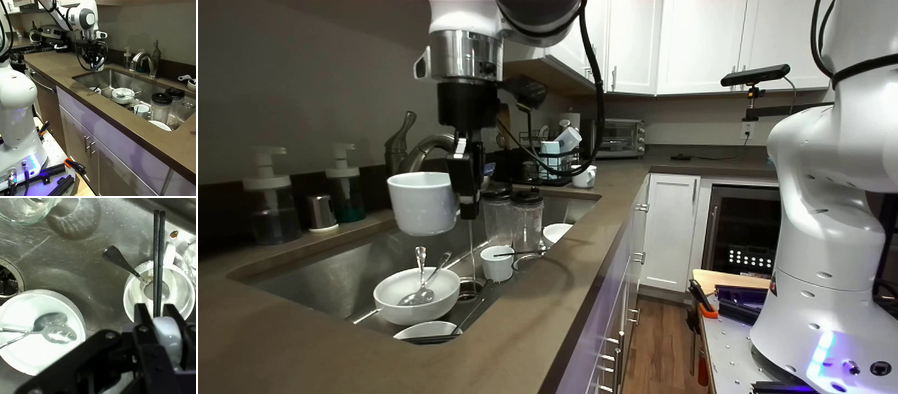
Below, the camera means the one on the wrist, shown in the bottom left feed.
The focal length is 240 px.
Question: please estimate depth for the point at (53, 360)
A. 0.302 m
B. 0.462 m
Answer: B.

Question: Measure the straight-line distance from the spoon at (115, 255) to the point at (23, 356).
A. 0.279 m
B. 0.443 m
Answer: A.

Question: How far away does the white cup at (178, 287) sit from the point where this was shot?
A. 0.244 m
B. 0.393 m
Answer: B.

Question: I'd like the distance from the camera to the bowl at (35, 356).
A. 0.795 m
B. 0.457 m
C. 0.262 m
Answer: B.

Question: Given 0.67 m, is the spoon at (115, 255) nearer the camera than that?
A. Yes
B. No
Answer: A.

Question: Let me know the depth of the point at (23, 356).
A. 0.192 m
B. 0.294 m
C. 0.450 m
Answer: C.

Question: Depth estimate for the point at (28, 300), please.
A. 0.716 m
B. 0.410 m
Answer: B.

Question: distance camera the point at (134, 267)
A. 0.919 m
B. 0.427 m
Answer: B.

